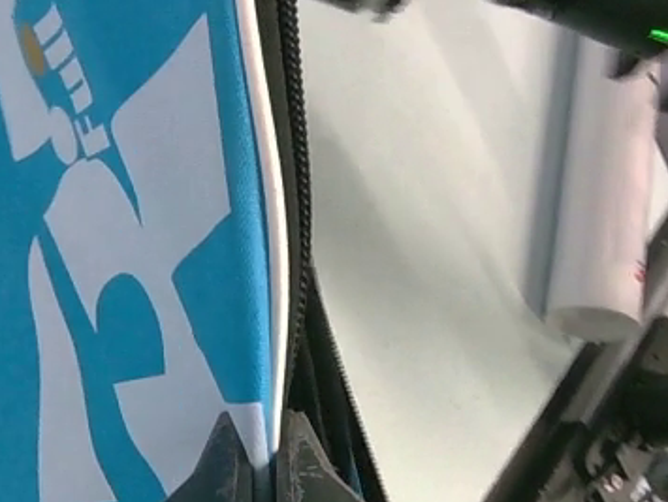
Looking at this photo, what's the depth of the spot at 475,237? Approximately 21.4 in.
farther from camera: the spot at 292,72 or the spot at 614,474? The spot at 614,474.
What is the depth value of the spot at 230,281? Approximately 5.1 in.
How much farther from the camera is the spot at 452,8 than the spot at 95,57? Approximately 16.0 in.
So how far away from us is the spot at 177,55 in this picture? Approximately 5.7 in.
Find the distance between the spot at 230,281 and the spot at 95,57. Approximately 2.8 in.
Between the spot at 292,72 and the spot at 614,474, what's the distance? Approximately 21.6 in.
